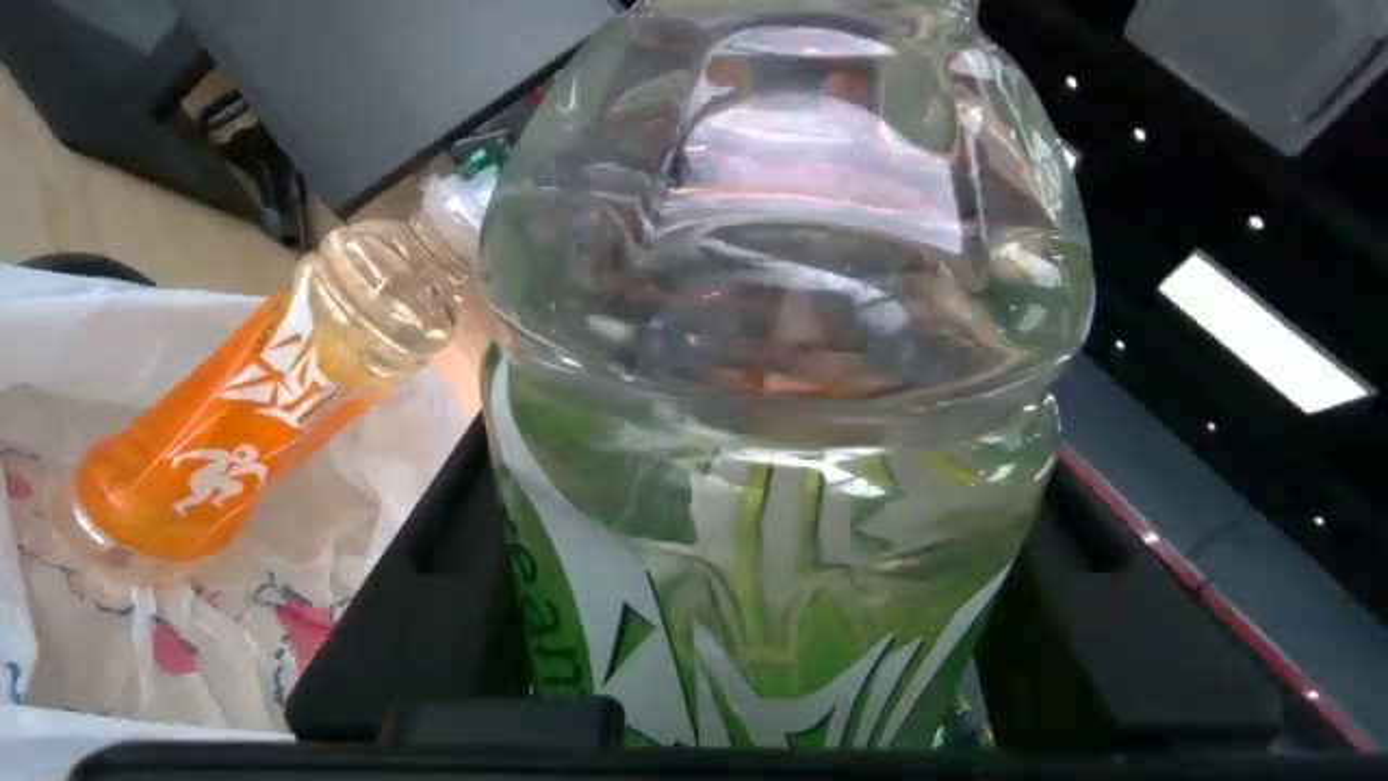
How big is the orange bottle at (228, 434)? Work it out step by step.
Actual span ≈ 21.7 cm
Edges: (94, 555), (467, 221)
Span in pixels = √((467 - 94)² + (555 - 221)²) = 501 px
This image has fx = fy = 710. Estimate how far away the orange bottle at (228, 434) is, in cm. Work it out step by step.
Depth = focal length × actual span / span in pixels = 710 × 21.7 / 501 = 30.8 cm
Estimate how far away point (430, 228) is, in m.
0.309
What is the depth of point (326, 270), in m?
0.297
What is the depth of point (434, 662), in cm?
7.0
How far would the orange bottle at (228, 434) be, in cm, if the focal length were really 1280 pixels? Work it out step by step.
Depth = focal length × actual span / span in pixels = 1280 × 21.7 / 501 = 55.4 cm
